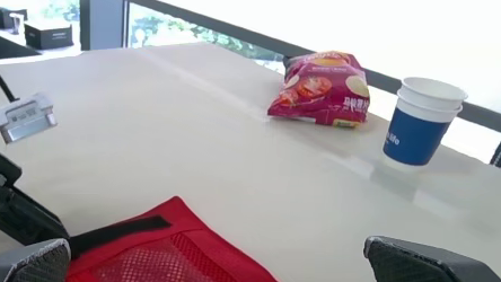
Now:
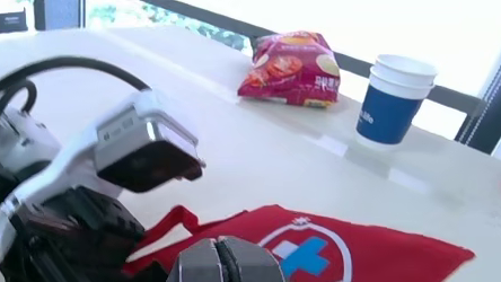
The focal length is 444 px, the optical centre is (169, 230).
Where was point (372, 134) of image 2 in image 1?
[399, 156]
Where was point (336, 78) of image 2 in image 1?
[366, 99]
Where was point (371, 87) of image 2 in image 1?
[398, 109]
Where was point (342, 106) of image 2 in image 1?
[371, 126]
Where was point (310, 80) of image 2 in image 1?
[339, 101]
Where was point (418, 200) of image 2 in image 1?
[440, 222]
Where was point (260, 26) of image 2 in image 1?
[295, 45]
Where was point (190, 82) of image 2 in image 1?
[221, 101]
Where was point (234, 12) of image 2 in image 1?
[270, 32]
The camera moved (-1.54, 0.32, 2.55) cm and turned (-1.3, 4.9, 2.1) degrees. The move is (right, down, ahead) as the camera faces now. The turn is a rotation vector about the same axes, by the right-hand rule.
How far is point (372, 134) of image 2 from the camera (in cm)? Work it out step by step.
In image 1: (399, 156)
Lens distortion: small
Corrected for the turn = (399, 156) rotated by (1.3, -4.9, -2.1) degrees = (351, 141)
Parallax in x = 351 - 372 = -21 px
Pixels from centre = 351 - 169 = 182 px
Depth = (focal length · move right - pixels from centre · move ahead) / parallax = (444 · (-1.54) - 182 · 2.55) / (-21) = (-683.76 - 464.1) / (-21) = -1147.86 / (-21) = 54.7 cm
